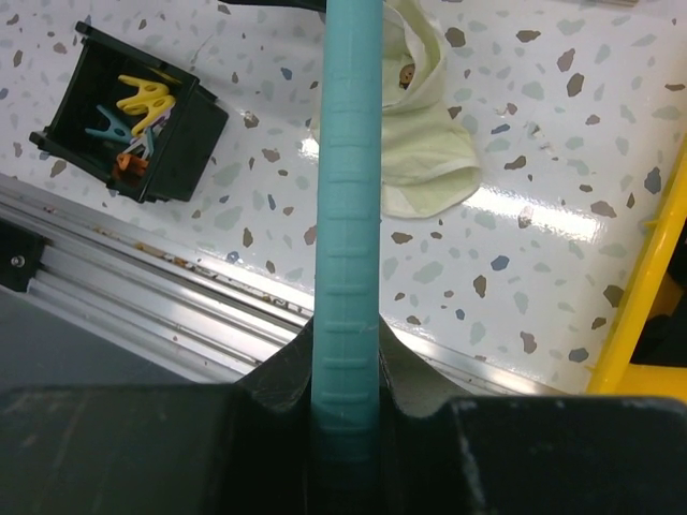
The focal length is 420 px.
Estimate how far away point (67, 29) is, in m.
0.48
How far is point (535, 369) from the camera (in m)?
0.36
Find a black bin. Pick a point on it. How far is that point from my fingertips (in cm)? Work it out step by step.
Where the fingertips would meet: pixel (348, 315), depth ≈ 14.9 cm
Black bin: pixel (187, 140), depth ≈ 38.6 cm
Ahead = object depth - fingertip depth = 38.6 - 14.9 = 23.7 cm
Right of the fingertips ≈ -15.0 cm
Down from the fingertips ≈ -13.2 cm
Total distance = √(ahead² + right² + down²) = √(23.7² + (-15.0)² + (-13.2)²) = 31.0 cm
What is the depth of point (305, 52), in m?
0.41
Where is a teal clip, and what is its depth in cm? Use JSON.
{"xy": [118, 131], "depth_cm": 44.7}
